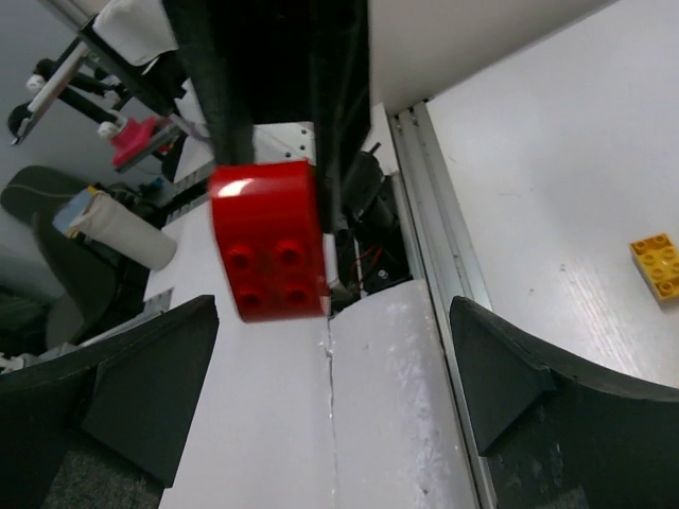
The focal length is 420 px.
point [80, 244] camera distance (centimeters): 188.0
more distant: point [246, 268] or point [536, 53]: point [536, 53]
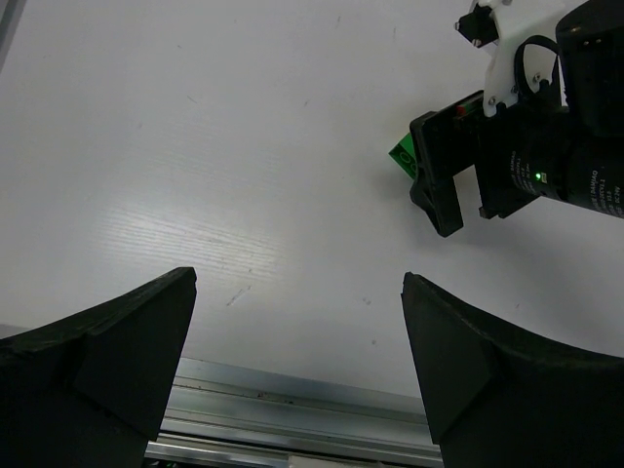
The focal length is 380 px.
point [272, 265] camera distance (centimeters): 37.0
